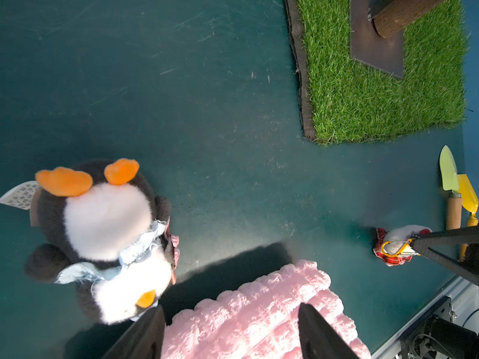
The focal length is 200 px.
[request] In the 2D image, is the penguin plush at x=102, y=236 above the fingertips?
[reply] Yep.
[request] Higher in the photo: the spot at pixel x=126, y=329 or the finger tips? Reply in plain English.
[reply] The finger tips are higher in the photo.
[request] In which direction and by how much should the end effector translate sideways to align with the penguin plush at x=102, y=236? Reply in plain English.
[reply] The off-center distance of the penguin plush at x=102, y=236 from the gripper centerline is 7.7 centimeters to the left.
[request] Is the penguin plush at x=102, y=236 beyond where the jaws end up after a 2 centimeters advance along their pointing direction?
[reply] Yep
